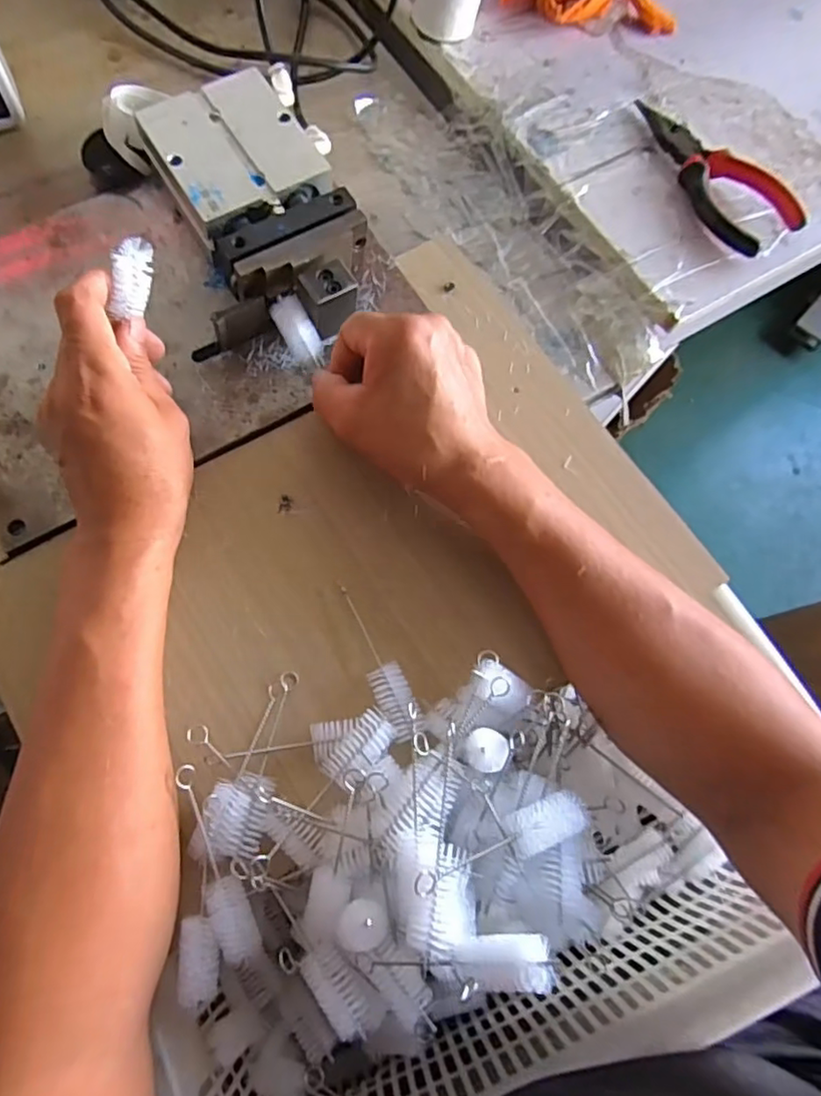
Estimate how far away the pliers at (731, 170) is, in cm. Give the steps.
Edge pixels: (635, 101), (803, 228)
Real span parallel to the image plane ≈ 15.5 cm
Span in the image = sqrt((803 - 635)^2 + (228 - 101)^2) = 211 px
Focal length ≈ 610 px
Distance = focal length * real span / span in the image = 610 * 15.5 / 211 = 44.8 cm
